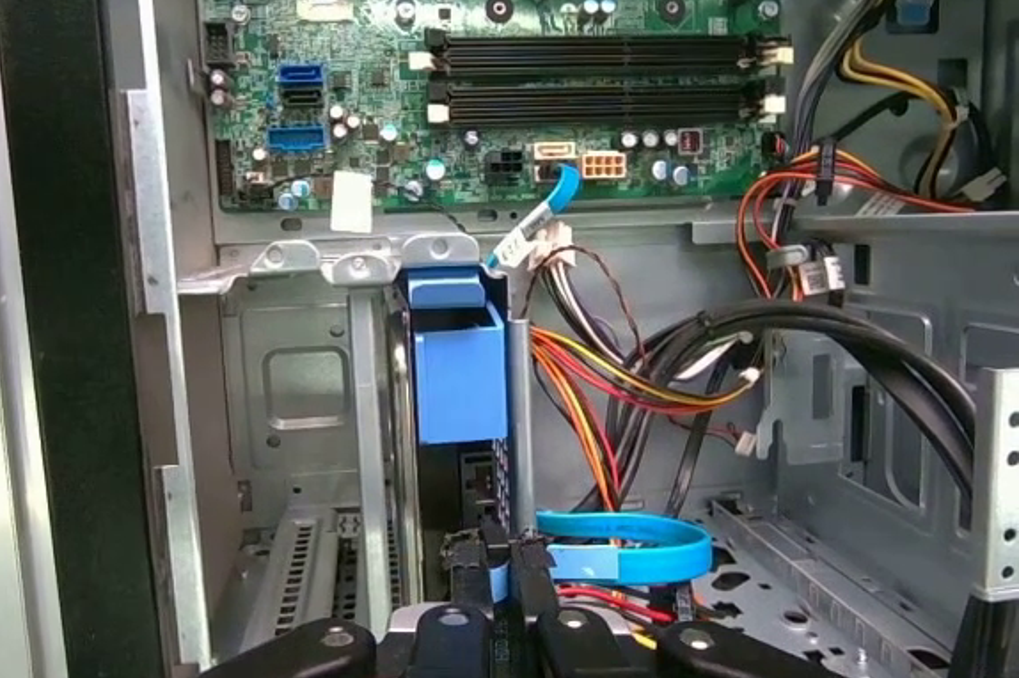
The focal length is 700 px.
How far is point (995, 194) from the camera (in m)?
0.318
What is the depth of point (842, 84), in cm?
32.3
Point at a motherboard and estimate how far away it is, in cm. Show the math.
Location: (453, 36)
Endpoints: (205, 40), (782, 40)
Size in the image = 782 - 205 = 577 px
Physical size: about 23.7 cm
Distance = focal length * physical size / size in the image = 700 * 23.7 / 577 = 28.8 cm
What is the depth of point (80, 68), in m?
0.131
